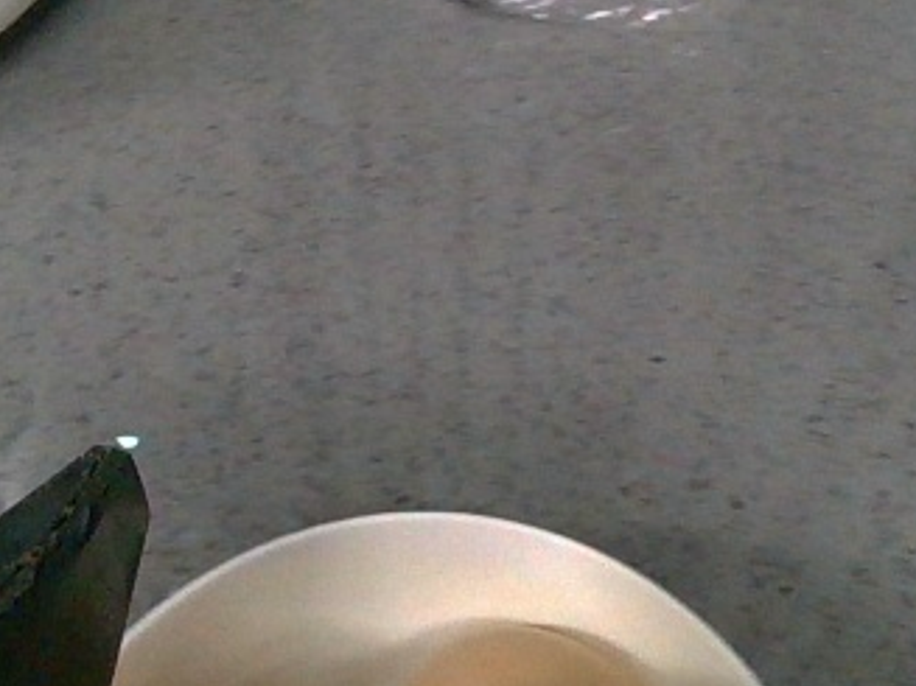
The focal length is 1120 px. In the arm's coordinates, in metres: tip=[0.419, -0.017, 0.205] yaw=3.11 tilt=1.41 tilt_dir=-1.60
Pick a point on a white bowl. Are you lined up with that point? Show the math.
White bowl: at (432, 564)
Spot straight below the gripper: below the picture
Error right in the picture ≈ -0.017 m
Error up in the picture ≈ 0.044 m
Picture right, in the arm's axes = (cos(yaw), sin(yaw)) = (cos(3.11), sin(3.11)) = (-1.000, 0.032)
Picture up, in the arm's axes = (-sin(yaw), cos(yaw)) = (-0.032, -1.000)
Move = error right × picture right + error up × picture up = -0.017 × (-1.000, 0.032) + 0.044 × (-0.032, -1.000) = (0.016, -0.045) m
Target = tip + move = (0.419, -0.017) + (0.016, -0.045) = (0.435, -0.062) m
Length of the move = √(0.016² + (-0.045)²) = 0.048 m
Lined up (within 0.02 m)? 0.048 ≥ 0.02, so no
